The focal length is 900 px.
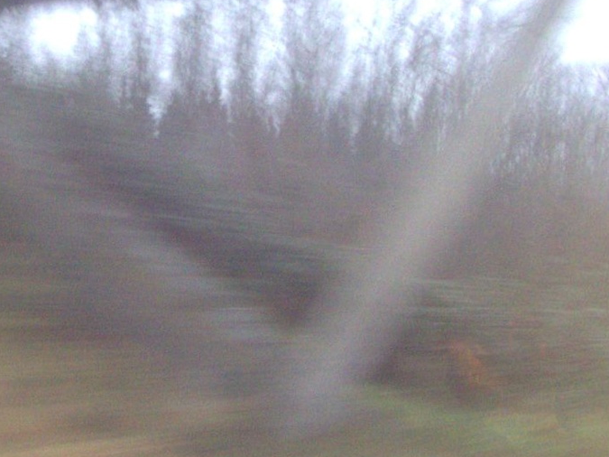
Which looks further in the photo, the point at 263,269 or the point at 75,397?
the point at 263,269

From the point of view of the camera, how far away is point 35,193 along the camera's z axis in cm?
990

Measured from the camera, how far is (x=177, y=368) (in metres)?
6.90

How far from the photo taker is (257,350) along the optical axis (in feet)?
35.5

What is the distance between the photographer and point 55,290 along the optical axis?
7040mm

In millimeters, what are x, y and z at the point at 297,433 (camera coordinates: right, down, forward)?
(-81, 1860, 8613)

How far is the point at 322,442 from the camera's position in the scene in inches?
322

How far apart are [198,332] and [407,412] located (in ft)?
12.2

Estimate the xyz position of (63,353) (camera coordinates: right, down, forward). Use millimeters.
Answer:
(-1702, 850, 6189)

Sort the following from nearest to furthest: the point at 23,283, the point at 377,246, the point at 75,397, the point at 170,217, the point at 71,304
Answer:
the point at 75,397
the point at 23,283
the point at 71,304
the point at 377,246
the point at 170,217

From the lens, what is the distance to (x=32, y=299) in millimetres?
6684

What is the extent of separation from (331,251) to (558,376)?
4269 mm

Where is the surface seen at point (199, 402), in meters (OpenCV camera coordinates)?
(-0.85, 1.36, 7.28)

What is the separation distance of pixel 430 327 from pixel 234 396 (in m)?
5.96

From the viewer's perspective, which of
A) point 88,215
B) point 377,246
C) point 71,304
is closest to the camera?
point 71,304

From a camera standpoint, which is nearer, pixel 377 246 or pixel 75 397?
pixel 75 397

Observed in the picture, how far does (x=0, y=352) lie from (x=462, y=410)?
7.95 metres

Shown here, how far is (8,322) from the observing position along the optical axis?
6.13 metres

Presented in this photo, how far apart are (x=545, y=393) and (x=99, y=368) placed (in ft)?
29.1

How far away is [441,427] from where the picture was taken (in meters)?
11.0

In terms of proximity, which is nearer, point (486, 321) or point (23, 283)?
point (23, 283)

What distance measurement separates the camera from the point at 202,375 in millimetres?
8086

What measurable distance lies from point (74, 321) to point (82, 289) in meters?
0.30
